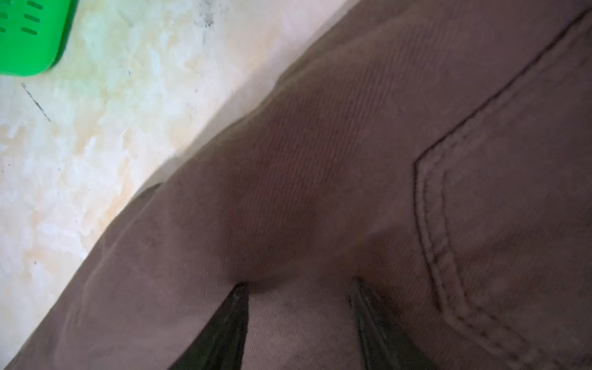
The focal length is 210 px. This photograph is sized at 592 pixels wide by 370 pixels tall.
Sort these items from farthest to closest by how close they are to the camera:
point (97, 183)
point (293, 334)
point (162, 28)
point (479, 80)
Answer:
point (97, 183), point (162, 28), point (293, 334), point (479, 80)

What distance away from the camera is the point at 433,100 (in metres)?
0.079

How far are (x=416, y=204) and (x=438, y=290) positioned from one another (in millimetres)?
34

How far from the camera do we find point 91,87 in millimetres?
146

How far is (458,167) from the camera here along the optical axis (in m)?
0.081

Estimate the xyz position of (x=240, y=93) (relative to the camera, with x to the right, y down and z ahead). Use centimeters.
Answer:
(-3.1, -4.5, 11.3)

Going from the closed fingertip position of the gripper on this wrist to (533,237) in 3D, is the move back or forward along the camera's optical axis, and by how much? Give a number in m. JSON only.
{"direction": "back", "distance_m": 0.020}

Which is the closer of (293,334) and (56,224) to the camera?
(293,334)

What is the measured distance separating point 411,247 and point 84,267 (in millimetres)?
214

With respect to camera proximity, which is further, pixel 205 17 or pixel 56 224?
pixel 56 224

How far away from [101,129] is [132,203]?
0.187 feet

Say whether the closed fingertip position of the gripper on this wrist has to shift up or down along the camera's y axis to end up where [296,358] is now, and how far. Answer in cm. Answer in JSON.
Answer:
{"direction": "down", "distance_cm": 3.1}

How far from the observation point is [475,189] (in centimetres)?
8.0

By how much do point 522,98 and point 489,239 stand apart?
4.9 centimetres

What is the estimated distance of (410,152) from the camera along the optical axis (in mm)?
85

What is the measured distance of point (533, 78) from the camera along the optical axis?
0.072 meters

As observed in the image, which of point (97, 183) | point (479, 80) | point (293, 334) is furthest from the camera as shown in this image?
point (97, 183)

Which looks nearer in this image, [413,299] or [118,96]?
[413,299]

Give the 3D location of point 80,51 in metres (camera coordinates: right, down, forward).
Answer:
(-0.154, -0.087, 0.147)

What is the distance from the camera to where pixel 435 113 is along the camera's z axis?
80mm

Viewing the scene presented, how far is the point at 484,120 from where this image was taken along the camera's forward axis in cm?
7.7

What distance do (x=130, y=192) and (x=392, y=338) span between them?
169mm

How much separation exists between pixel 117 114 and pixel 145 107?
0.026m

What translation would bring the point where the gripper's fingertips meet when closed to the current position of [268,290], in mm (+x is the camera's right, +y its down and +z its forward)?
(-15, 0, 8)

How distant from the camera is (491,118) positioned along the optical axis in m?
0.076

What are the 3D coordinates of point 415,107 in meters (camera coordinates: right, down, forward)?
(0.046, -0.027, 0.081)

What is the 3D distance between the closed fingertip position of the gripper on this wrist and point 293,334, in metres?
0.020
